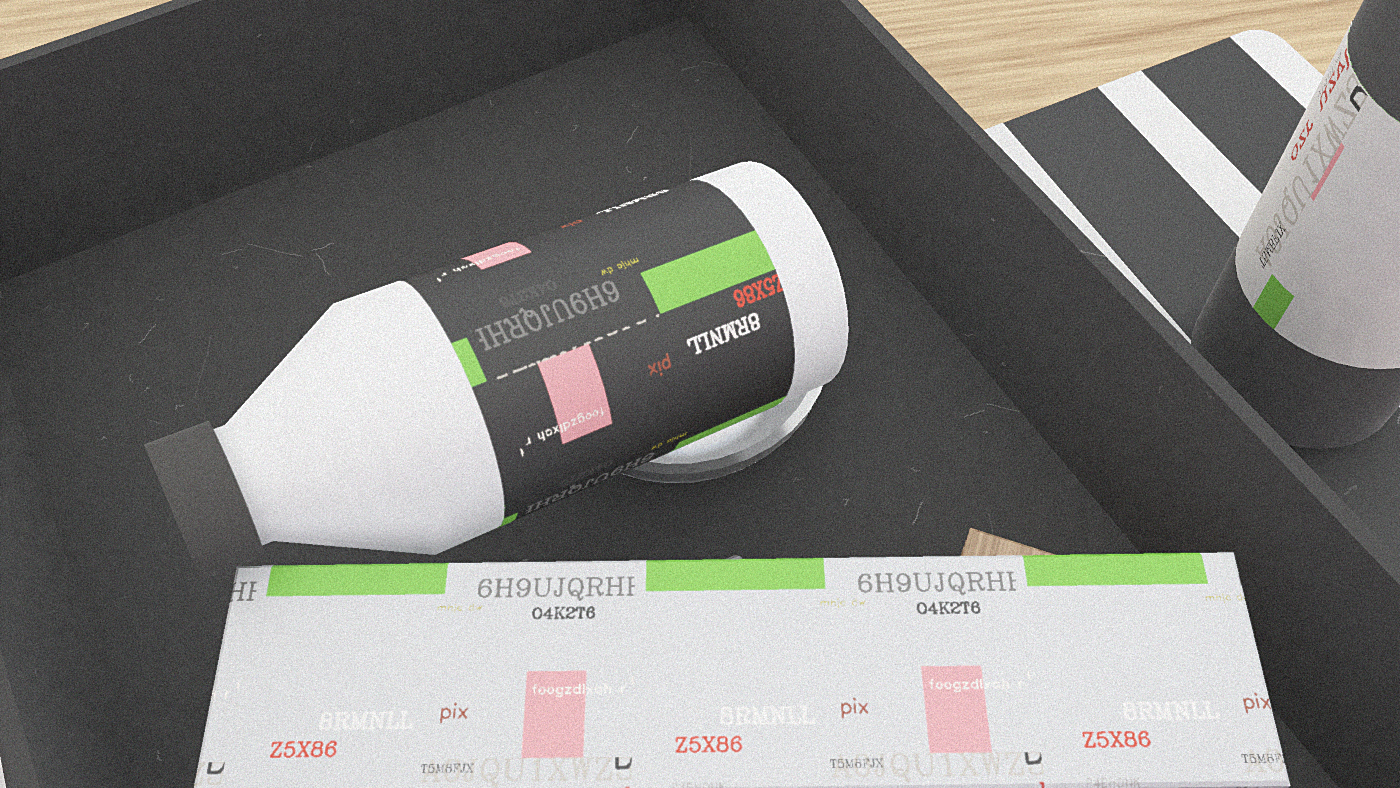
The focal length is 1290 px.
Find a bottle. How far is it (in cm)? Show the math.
Pixel: (519, 376)
Edges: (175, 517), (827, 242)
Size in the image = √((827 - 175)² + (517 - 242)²) = 708 px
Physical size ≈ 14.8 cm
Distance = focal length × physical size / size in the image = 1290 × 14.8 / 708 = 27.0 cm
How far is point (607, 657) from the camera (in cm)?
25.3
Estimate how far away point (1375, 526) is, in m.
0.35
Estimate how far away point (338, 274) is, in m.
0.40
